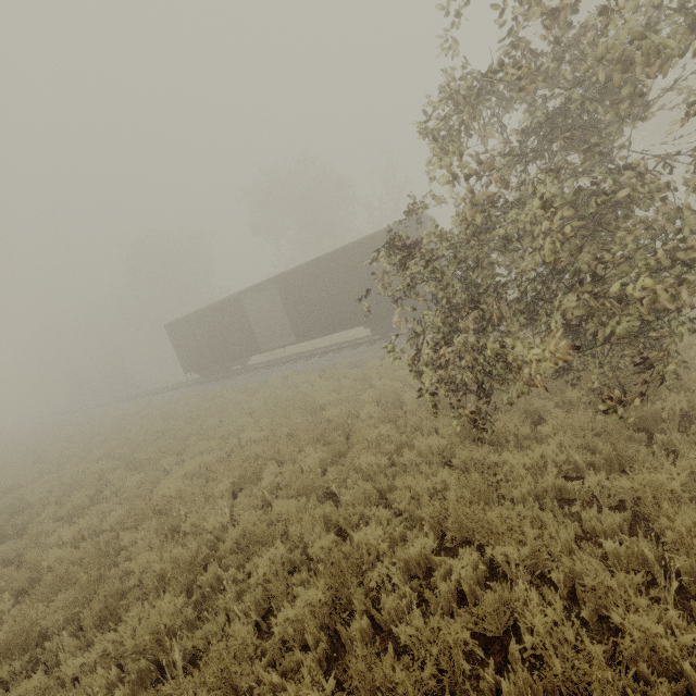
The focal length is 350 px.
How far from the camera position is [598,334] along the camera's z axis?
4.70 metres

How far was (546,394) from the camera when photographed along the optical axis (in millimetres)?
7242

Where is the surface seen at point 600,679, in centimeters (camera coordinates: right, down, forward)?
(178, 234, 246)

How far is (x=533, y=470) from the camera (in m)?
5.04

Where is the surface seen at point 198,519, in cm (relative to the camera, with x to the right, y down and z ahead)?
(-293, 336, 683)

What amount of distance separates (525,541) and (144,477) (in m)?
10.3

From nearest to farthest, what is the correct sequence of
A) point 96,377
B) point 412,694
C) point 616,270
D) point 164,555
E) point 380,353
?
point 412,694 < point 616,270 < point 164,555 < point 380,353 < point 96,377

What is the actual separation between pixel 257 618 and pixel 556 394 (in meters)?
6.62

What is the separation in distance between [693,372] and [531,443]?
119 inches

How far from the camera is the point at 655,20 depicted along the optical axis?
4574 millimetres

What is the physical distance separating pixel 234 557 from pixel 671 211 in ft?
26.4

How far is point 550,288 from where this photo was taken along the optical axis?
5.62 m

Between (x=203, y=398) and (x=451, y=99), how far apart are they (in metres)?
18.1

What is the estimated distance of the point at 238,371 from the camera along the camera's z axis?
2323cm

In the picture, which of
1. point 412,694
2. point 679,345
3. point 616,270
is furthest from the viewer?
point 679,345

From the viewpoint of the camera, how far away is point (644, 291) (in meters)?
4.26

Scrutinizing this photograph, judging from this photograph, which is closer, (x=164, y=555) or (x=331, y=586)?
(x=331, y=586)

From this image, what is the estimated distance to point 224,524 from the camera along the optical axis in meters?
6.73

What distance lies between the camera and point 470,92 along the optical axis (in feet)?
19.2

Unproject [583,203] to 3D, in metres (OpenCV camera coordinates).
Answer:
(3.34, -2.05, 4.94)

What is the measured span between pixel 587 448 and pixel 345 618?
4.24 meters

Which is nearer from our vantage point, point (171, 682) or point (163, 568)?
point (171, 682)
